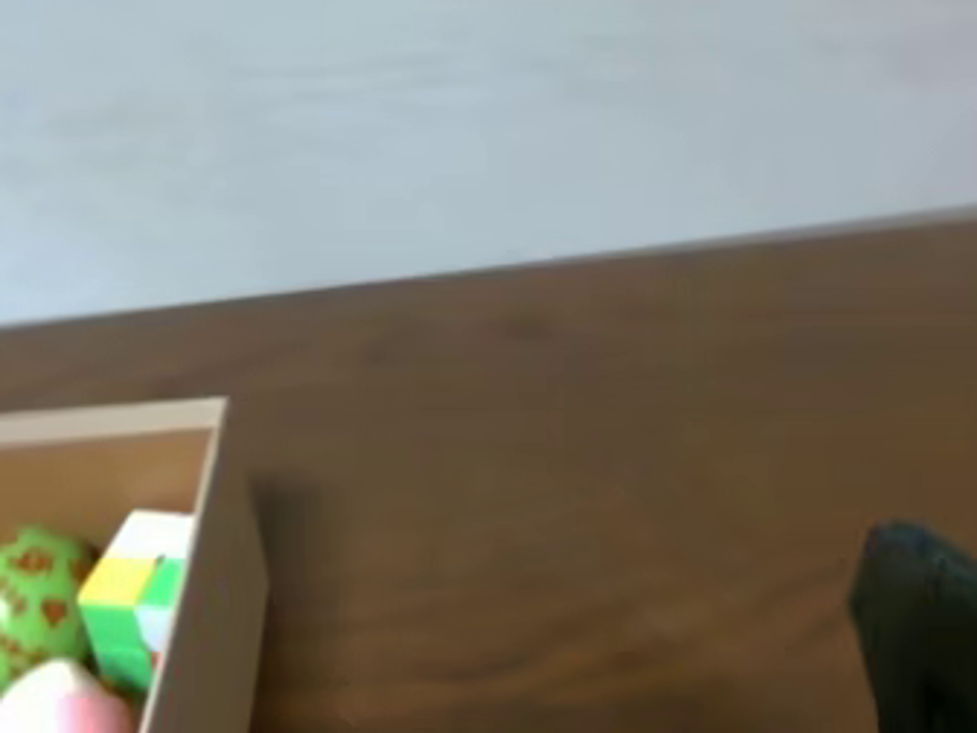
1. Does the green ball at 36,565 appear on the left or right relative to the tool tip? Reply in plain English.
Aligning the TCP with the green ball at 36,565 requires a shift to the left.
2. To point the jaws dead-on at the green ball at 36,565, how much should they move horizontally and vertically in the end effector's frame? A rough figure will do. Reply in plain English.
The in-plane displacement from the gripper axis to the green ball at 36,565 amounts to 6 in to the left and 7 in down.
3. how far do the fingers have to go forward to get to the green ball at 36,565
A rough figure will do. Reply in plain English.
For the fingertips to be even with the green ball at 36,565, the arm must advance 8 in.
